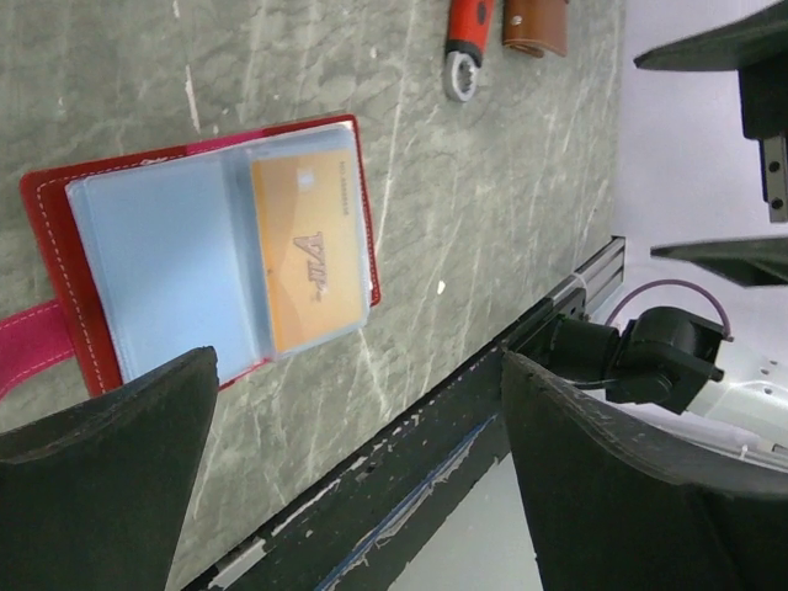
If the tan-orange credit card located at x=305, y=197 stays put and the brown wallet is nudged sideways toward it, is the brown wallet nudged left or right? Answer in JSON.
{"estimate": "left"}
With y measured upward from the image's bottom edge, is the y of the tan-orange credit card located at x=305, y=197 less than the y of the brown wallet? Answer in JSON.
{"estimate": "yes"}
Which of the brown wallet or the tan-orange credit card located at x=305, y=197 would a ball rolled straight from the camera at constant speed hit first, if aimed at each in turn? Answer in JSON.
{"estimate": "the tan-orange credit card"}
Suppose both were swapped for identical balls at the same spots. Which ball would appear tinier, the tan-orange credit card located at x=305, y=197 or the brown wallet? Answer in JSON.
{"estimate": "the brown wallet"}
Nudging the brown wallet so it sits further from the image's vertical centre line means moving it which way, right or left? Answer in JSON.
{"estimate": "right"}
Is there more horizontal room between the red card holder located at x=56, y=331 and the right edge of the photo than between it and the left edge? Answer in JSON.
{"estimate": "yes"}
